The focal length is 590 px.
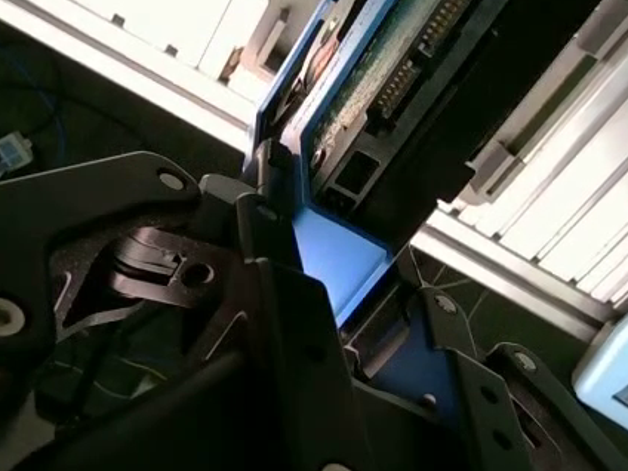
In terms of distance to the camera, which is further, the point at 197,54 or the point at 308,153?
the point at 197,54

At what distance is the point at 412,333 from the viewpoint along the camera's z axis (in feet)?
0.405

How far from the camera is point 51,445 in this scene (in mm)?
62

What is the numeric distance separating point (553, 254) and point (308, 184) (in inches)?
15.10

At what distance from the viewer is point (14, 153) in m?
1.271

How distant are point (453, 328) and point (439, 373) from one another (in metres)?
0.019

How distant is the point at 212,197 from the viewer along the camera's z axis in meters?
0.120

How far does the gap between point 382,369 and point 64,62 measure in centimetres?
125.7

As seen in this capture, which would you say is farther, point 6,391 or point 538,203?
point 538,203

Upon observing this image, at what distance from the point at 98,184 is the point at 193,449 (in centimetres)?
5.0

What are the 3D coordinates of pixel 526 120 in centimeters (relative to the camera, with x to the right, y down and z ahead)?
(14.4, -7.8, 41.1)

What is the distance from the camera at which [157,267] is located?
10.6cm

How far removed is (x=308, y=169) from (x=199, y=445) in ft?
0.279

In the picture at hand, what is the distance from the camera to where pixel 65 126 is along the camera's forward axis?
125.3cm

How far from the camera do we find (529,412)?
0.388 ft

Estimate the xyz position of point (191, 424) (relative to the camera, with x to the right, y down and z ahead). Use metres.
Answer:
(-0.015, 0.024, 0.072)

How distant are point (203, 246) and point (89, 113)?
1.253 metres

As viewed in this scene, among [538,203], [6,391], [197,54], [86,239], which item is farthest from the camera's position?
[538,203]

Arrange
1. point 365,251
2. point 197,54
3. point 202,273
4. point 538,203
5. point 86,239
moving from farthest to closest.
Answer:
point 538,203, point 197,54, point 365,251, point 202,273, point 86,239

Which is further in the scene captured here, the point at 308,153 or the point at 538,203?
the point at 538,203

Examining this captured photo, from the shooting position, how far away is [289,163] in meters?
0.150

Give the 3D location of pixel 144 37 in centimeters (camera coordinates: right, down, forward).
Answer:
(-11.4, -13.3, 38.8)

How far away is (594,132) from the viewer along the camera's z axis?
42.5 cm
